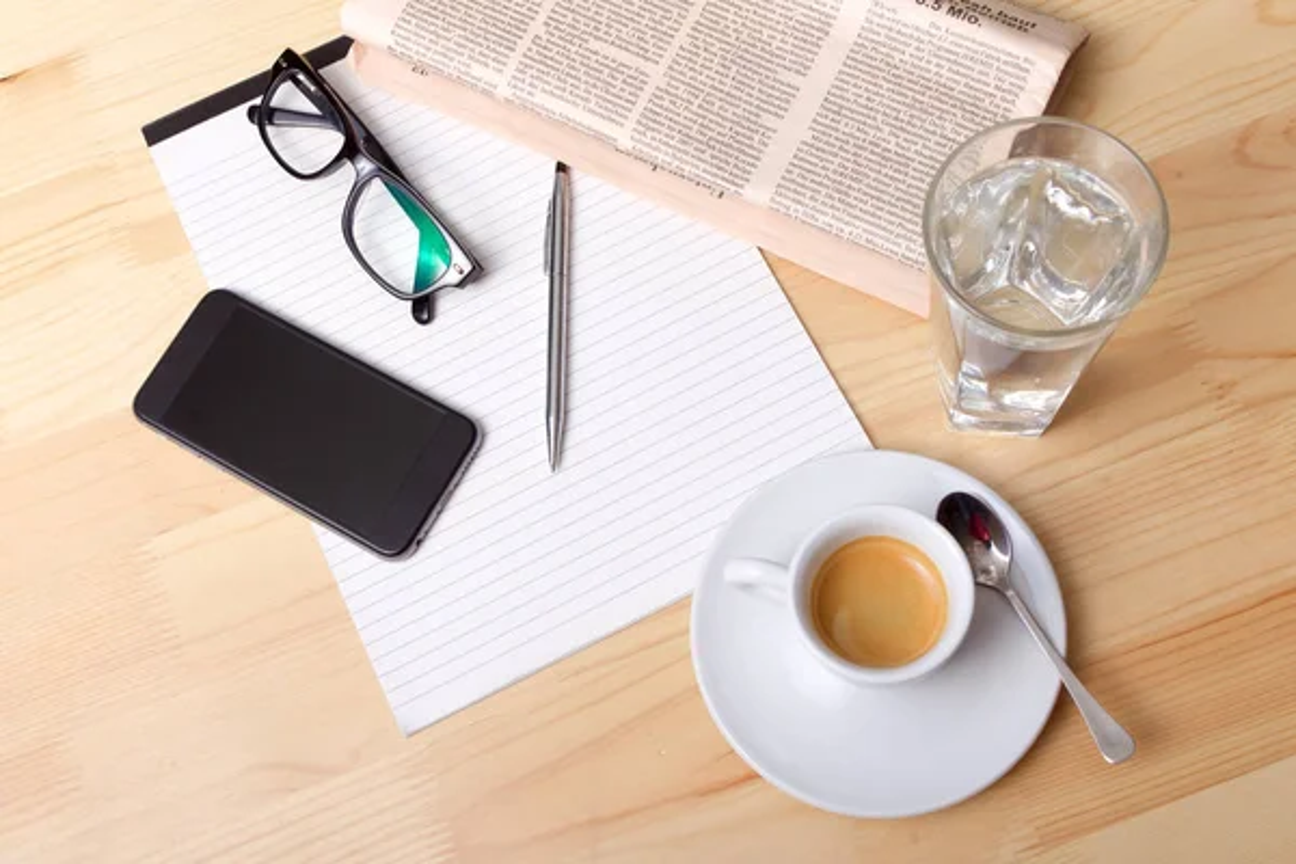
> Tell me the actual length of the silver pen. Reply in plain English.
Looks like 5.0 in.
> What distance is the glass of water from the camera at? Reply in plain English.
Looks like 29.5 in.
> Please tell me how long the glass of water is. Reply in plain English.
4.9 in end to end.
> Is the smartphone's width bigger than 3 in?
No
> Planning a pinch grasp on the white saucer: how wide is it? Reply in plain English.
Approximately 5.5 in.
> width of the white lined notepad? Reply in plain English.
8.0 in
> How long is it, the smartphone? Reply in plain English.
It's about 5.1 in long.
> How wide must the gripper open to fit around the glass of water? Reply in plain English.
Roughly 3.4 in.
